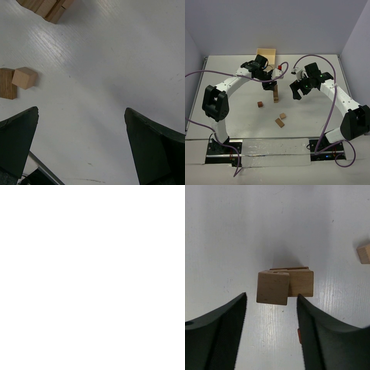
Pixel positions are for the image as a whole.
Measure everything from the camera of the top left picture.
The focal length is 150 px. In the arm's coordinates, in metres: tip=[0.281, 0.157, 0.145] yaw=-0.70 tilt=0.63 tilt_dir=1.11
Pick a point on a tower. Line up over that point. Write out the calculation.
Tower: at (46, 7)
Where the gripper would land: (96, 82)
Offset right in the image ≈ -0.061 m
Offset up in the image ≈ 0.114 m
Image right, in the arm's axes = (cos(yaw), sin(yaw)) = (cos(-0.70), sin(-0.70)) = (0.765, -0.644)
Image up, in the arm's axes = (-sin(yaw), cos(yaw)) = (0.644, 0.765)
Move = offset right * image right + offset up * image up = -0.061 * (0.765, -0.644) + 0.114 * (0.644, 0.765) = (0.027, 0.126) m
Target = tip + move = (0.281, 0.157) + (0.027, 0.126) = (0.308, 0.283) m
Length of the move = sqrt(0.027^2 + 0.126^2) = 0.129 m
Lined up already (within 0.02 m)? 0.129 >= 0.02, so no
